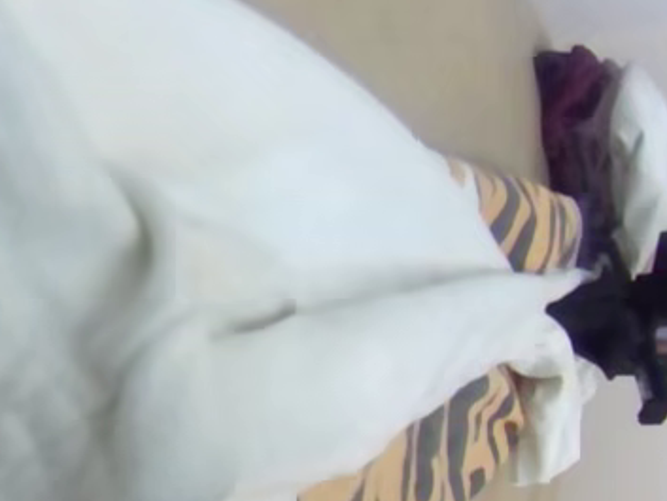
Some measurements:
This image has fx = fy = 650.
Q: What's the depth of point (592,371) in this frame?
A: 474 mm.
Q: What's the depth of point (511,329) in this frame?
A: 299 mm.
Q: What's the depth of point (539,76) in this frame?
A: 635 mm.
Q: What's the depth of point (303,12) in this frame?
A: 201 mm.
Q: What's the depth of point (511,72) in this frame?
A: 499 mm.
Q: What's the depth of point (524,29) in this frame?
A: 595 mm.
